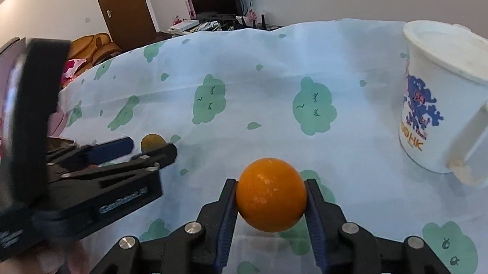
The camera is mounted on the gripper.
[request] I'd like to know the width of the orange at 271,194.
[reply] 1.3 in
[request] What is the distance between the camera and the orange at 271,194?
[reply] 3.8 in
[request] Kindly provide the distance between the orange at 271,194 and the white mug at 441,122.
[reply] 4.6 in
